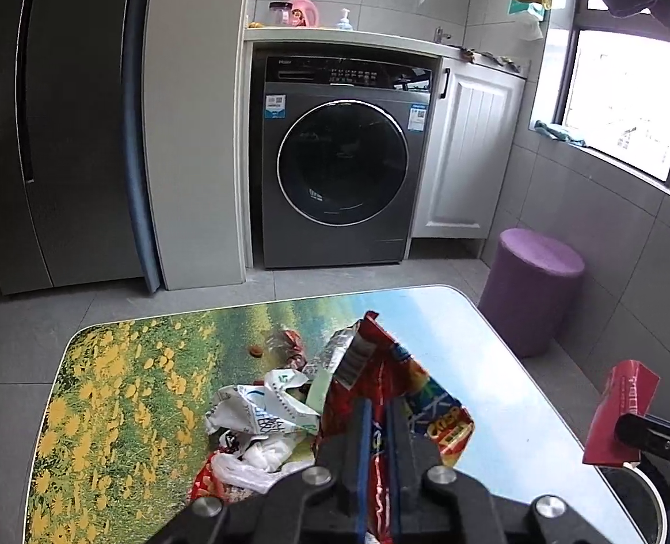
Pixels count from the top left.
spatial distance the red snack wrapper located at (384, 380) to the tissue pack located at (618, 408) (millimeters) = 161
true distance the spot at (96, 254) to the spot at (212, 125) (millimeters) = 681
spatial distance the spot at (543, 76) to the spot at (469, 102) (millimeters) = 350
the tissue pack located at (618, 408) distance from lens (millimeters) = 155
